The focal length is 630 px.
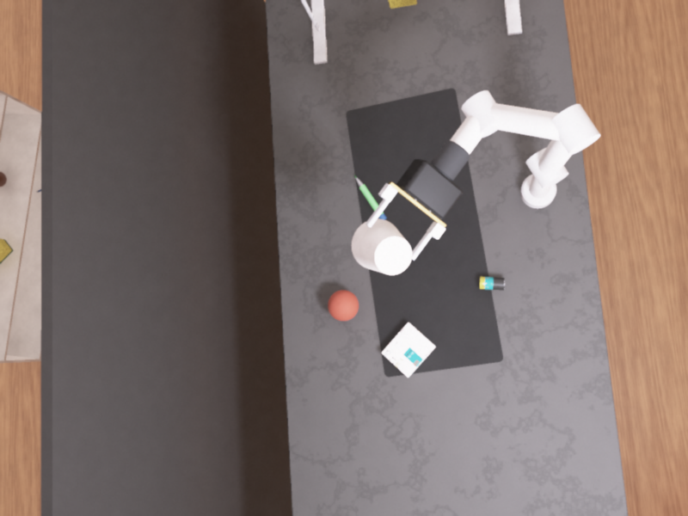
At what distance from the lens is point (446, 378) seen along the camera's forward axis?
1335 mm

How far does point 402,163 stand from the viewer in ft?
4.638

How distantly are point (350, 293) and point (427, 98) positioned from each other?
474mm

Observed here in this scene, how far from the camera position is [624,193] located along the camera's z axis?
6.936 feet

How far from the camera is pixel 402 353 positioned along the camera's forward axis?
4.380 ft

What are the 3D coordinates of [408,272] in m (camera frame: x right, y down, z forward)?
(0.140, 0.031, 1.380)

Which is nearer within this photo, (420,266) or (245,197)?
(420,266)

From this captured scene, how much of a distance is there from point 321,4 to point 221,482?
1168 millimetres

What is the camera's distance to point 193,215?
1511mm

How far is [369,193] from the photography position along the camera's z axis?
4.620 ft

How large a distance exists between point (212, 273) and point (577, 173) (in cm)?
89.1

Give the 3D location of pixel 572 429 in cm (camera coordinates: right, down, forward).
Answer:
(46.0, 34.5, 127.1)

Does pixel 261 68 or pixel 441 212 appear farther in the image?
pixel 261 68

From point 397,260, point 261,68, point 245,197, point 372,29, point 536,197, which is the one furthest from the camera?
point 261,68

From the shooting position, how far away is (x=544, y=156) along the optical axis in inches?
42.83

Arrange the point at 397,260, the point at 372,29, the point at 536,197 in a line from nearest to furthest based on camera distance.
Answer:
the point at 397,260, the point at 536,197, the point at 372,29

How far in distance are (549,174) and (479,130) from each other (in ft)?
0.565

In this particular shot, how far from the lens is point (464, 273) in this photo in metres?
1.354

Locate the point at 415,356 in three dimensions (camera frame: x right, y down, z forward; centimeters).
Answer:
(15.1, 20.7, 132.9)

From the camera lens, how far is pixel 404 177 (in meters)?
1.061

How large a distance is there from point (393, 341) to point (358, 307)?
105 mm

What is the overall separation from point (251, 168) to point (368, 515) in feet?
3.568

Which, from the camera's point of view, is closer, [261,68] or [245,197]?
[245,197]
